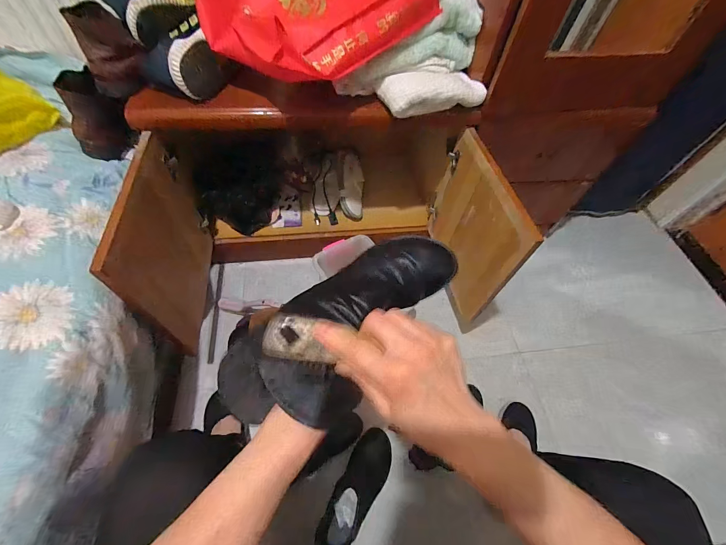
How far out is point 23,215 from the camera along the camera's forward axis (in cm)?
51.7

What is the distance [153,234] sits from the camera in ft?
2.06

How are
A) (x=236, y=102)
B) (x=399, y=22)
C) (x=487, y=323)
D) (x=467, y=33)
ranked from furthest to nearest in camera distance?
(x=487, y=323) → (x=236, y=102) → (x=467, y=33) → (x=399, y=22)

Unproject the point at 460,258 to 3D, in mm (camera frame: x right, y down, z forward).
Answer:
(249, -36, 808)

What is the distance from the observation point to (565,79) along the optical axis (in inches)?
33.86

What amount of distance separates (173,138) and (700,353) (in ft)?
5.13

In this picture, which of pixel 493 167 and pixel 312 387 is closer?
pixel 312 387

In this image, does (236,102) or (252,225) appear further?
(252,225)

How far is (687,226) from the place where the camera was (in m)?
1.14

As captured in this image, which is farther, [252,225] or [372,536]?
[252,225]

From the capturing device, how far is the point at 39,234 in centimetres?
51.3

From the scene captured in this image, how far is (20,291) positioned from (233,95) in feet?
1.91

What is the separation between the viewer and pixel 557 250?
1.14m

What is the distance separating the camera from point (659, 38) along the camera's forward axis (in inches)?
28.38

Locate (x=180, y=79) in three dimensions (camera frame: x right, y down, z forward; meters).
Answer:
(-0.326, -0.344, 0.564)

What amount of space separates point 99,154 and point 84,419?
490 millimetres

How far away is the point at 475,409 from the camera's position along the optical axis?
0.858 feet

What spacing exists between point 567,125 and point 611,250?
0.49m

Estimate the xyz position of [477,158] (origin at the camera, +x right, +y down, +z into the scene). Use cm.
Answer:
(24.3, -24.2, 67.1)

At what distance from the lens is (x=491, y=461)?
24.9 centimetres

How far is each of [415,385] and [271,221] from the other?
82.0 cm

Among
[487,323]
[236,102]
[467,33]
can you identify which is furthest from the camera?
[487,323]

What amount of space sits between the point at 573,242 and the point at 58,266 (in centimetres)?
139.0
